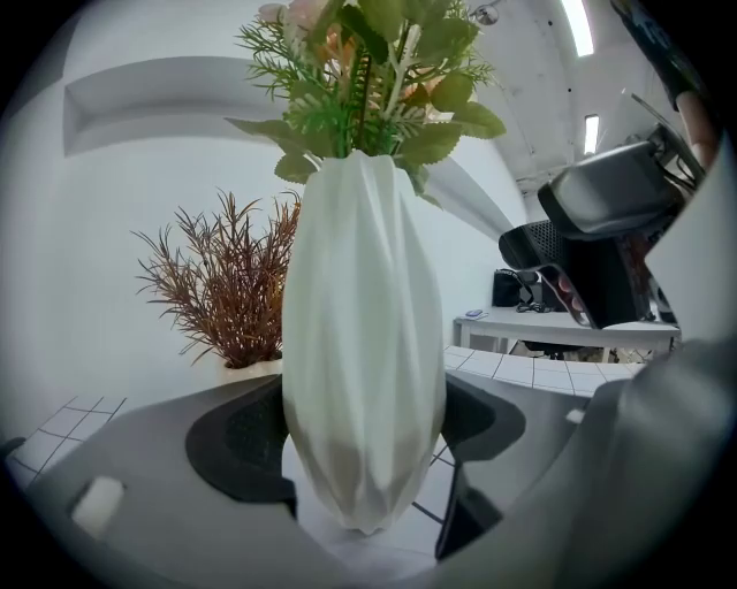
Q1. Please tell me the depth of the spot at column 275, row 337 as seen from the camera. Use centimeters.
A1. 18.3

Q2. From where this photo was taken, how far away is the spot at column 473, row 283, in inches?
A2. 39.5

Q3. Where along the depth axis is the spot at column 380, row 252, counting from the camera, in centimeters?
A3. 7.2

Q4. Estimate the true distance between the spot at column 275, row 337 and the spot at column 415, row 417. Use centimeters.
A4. 17.0

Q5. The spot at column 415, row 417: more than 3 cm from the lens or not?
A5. yes

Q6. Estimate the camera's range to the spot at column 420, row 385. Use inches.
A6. 2.8

